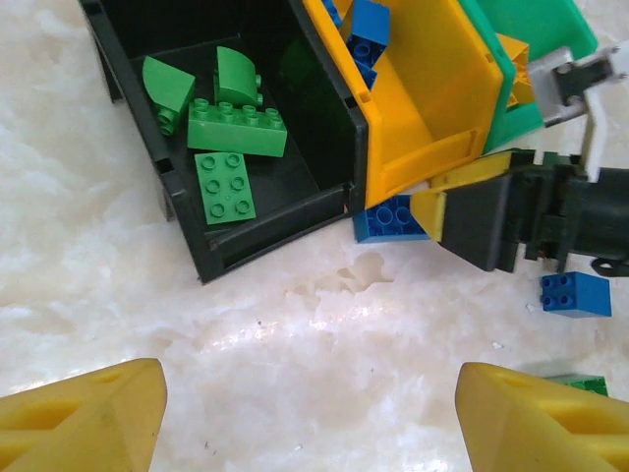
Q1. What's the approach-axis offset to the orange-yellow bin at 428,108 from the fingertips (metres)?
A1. Along the tool axis, the orange-yellow bin at 428,108 sits beyond the tool tip by 0.276 metres.

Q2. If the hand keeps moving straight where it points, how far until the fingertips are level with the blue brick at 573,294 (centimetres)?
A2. In the gripper's forward direction, the gap from the tips to the blue brick at 573,294 measures 19.3 centimetres.

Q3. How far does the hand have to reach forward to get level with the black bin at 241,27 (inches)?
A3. Along the tool axis, the black bin at 241,27 sits beyond the tool tip by 10.2 inches.

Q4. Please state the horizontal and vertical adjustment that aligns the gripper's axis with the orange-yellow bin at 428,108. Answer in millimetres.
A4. Aligning the claw with the orange-yellow bin at 428,108 in gripper coordinates takes 100 millimetres to the right and 28 millimetres up.

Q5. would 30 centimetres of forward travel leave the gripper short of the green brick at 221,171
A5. no

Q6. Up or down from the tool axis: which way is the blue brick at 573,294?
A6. In gripper coordinates, pointing straight at the blue brick at 573,294 requires the gripper to move down.

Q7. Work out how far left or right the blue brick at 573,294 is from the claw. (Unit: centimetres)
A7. The sideways correction needed to align the end effector with the blue brick at 573,294 is 21.4 centimetres to the right.

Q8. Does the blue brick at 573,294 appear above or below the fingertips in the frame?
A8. The blue brick at 573,294 appears above the fingertips in the frame.

